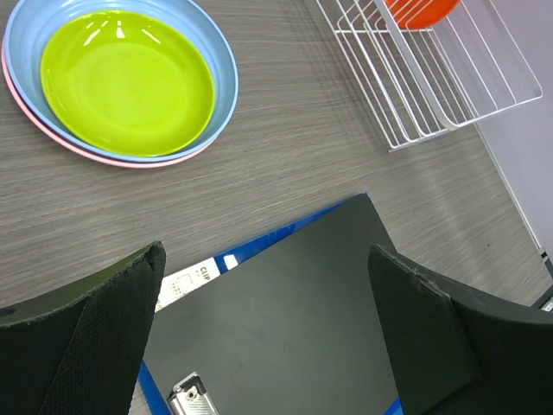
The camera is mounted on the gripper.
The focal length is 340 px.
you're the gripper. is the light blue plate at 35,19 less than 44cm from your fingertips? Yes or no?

Yes

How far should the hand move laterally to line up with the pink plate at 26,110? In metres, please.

0.195m left

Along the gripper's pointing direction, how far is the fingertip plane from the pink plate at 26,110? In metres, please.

0.151m

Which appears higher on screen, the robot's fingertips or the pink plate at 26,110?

The pink plate at 26,110

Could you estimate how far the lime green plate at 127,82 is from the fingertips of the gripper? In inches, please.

10.5in

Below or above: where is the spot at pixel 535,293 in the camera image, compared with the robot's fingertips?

Below

